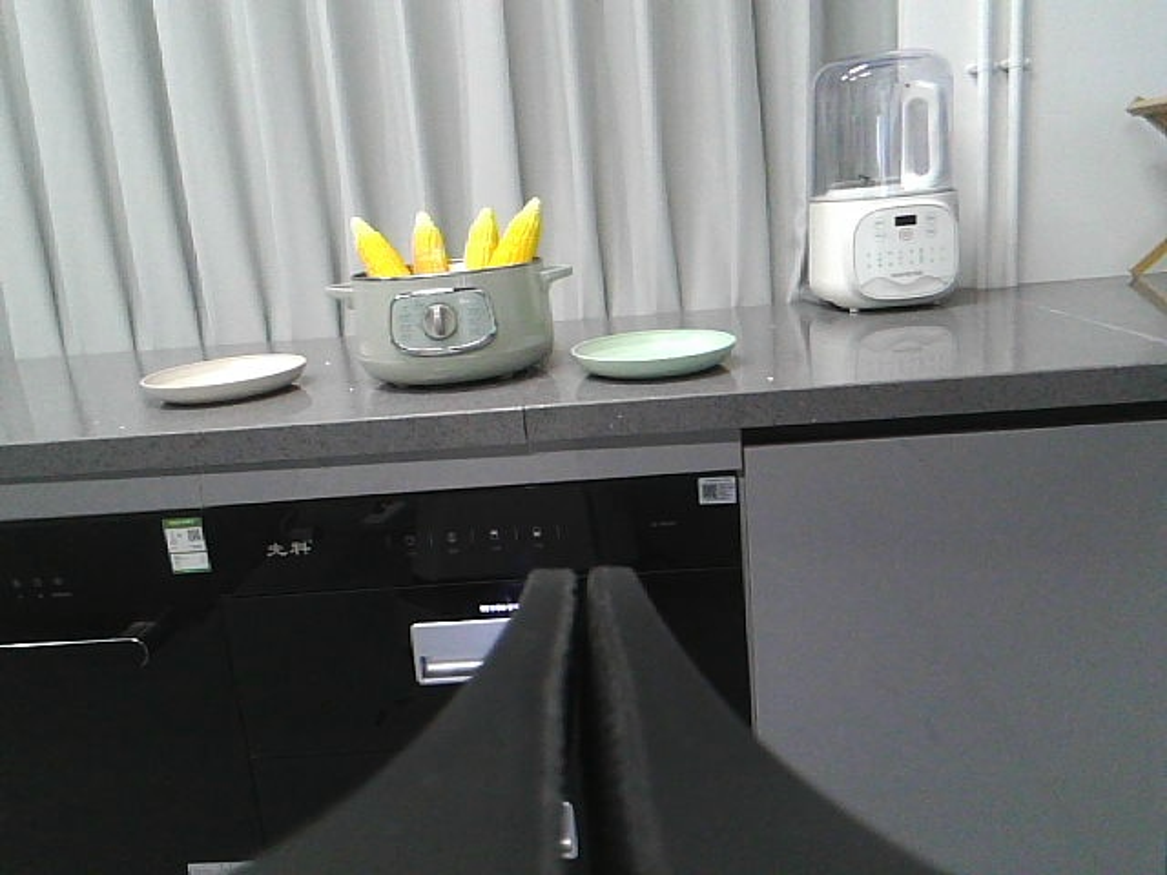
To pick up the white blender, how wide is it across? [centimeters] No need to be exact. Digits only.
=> 23
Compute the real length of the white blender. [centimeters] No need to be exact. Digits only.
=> 37
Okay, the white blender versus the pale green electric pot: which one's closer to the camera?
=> pale green electric pot
